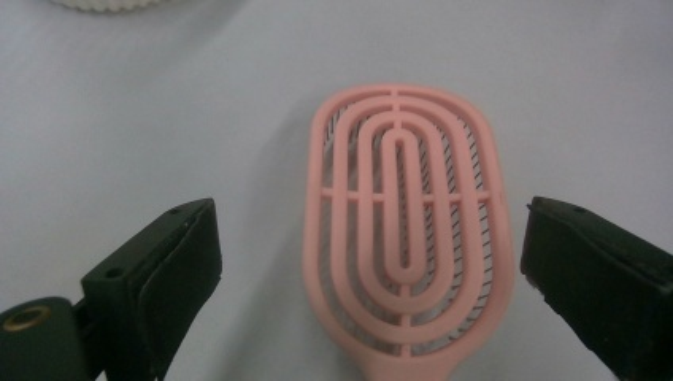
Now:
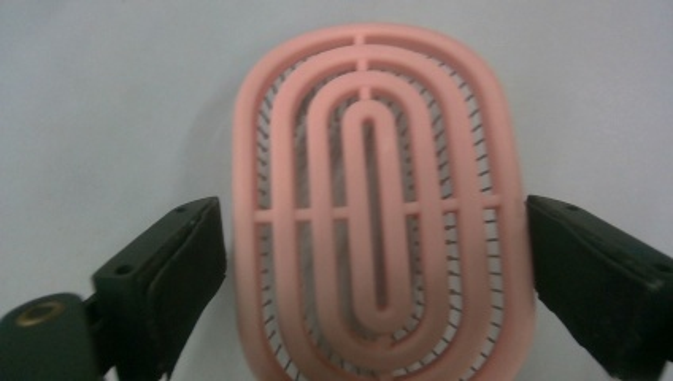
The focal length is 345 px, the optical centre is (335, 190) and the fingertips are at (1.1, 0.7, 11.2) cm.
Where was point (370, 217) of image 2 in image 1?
[399, 202]
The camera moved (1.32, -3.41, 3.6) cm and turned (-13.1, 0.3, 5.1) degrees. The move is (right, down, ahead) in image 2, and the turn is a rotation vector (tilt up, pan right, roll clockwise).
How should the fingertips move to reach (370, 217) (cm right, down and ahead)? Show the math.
Same point in image 1: (399, 202)
Lens distortion: small
With the camera's turn undone = (399, 202) rotated by (13.1, -0.3, -5.1) degrees = (396, 117)
Shift in y = 117 - 217 = -100 px
Pixels from centre = 117 - 190 = -73 px
Depth = (focal length * move down - pixels from centre * move ahead) / shift = (345 * (-3.41) - (-73) * 3.6) / (-100) = (-1176.45 - (-262.8)) / (-100) = -913.65 / (-100) = 9.1 cm
Right of the camera = (x - centre x) * depth / focal length = (370 - 335) * 9.1 / 345 = 0.9 cm
Down from the camera = (y - centre y) * depth / focal length = (217 - 190) * 9.1 / 345 = 0.7 cm
From the fingertips = (right, down, depth) - fingertips = (0.9, 0.7, 9.1) - (1.1, 0.7, 11.2) = (-0.2, 0.0, -2.1) cm
Would the fingertips close on that exact spot? yes
